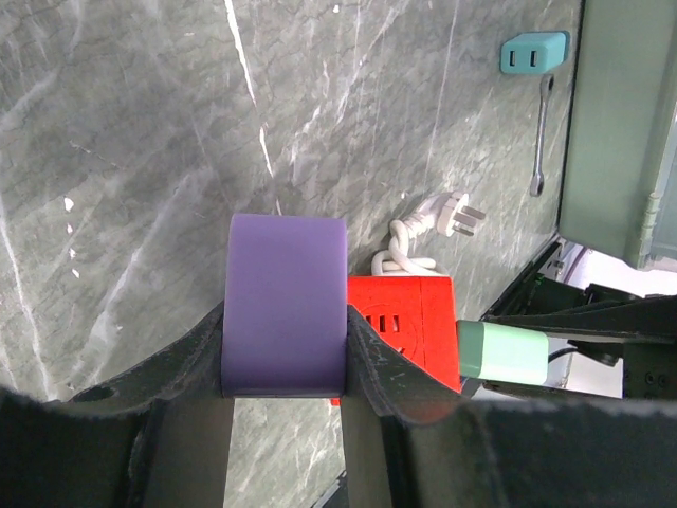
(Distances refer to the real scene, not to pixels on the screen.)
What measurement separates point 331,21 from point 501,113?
0.24 meters

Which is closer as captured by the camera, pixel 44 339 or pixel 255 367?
pixel 255 367

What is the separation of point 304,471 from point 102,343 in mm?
222

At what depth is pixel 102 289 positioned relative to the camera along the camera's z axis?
0.20m

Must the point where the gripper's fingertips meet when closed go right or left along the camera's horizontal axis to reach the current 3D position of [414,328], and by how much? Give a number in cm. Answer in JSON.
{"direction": "right", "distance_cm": 5.0}

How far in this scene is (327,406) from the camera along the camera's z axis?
1.180 ft

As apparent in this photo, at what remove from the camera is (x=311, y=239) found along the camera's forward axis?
0.12 m

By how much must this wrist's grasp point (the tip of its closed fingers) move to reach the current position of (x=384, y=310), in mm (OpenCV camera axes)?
(36, 8, 65)

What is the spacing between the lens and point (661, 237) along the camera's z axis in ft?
1.88

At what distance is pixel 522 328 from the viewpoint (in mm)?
226

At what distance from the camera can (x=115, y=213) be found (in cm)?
19.2

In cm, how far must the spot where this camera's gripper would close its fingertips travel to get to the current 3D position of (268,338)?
3.4

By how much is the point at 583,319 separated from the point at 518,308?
1.315ft

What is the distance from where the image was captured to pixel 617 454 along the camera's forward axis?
0.03 m

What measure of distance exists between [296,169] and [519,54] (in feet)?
0.82

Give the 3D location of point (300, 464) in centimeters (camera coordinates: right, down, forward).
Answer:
(-3.0, 16.5, 35.6)

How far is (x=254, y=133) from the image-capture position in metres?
0.23

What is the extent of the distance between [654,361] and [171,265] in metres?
0.24

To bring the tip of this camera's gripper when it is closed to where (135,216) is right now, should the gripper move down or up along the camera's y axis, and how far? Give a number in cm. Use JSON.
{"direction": "up", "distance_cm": 3.5}

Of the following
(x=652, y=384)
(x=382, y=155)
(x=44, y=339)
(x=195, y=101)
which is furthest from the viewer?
(x=382, y=155)

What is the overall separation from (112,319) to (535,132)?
1.553ft

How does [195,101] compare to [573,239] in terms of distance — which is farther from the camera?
[573,239]

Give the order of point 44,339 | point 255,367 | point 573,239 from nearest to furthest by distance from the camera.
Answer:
point 255,367 → point 44,339 → point 573,239

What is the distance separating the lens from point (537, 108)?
0.50m

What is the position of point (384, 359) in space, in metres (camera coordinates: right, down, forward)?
(0.009, 0.022, 0.096)

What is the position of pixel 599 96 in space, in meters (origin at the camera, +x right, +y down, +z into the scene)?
(0.296, -0.179, 0.535)
